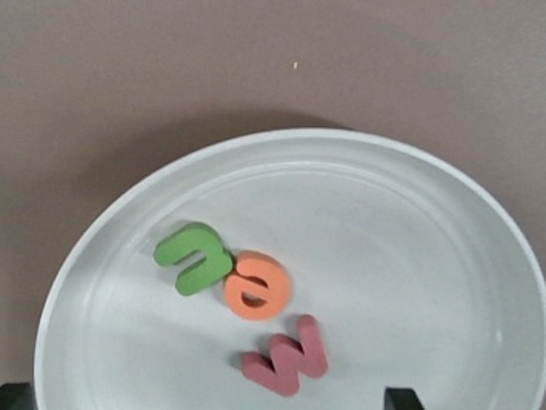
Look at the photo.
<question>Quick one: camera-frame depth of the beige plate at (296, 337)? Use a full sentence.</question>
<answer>The distance from the camera to the beige plate at (296, 337) is 24.9 cm.</answer>
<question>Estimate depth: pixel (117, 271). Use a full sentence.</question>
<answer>Pixel (117, 271) appears at a camera distance of 22.4 cm.</answer>
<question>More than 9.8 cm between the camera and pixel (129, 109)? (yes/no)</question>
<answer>yes</answer>
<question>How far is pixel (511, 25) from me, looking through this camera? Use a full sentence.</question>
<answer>Relative to the camera, pixel (511, 25) sits at a depth of 21.9 cm.</answer>
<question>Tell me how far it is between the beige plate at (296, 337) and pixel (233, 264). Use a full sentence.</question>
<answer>The segment joining the beige plate at (296, 337) and pixel (233, 264) has a length of 4.5 cm.</answer>
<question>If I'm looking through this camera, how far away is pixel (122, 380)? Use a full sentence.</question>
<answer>In this image, the depth of pixel (122, 380) is roughly 24.3 cm.</answer>
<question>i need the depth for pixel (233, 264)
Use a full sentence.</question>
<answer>Measured from the camera, pixel (233, 264) is 23.0 cm away.</answer>
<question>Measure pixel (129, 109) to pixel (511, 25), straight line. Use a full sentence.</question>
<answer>Measured point to point, pixel (129, 109) and pixel (511, 25) are 14.3 cm apart.</answer>
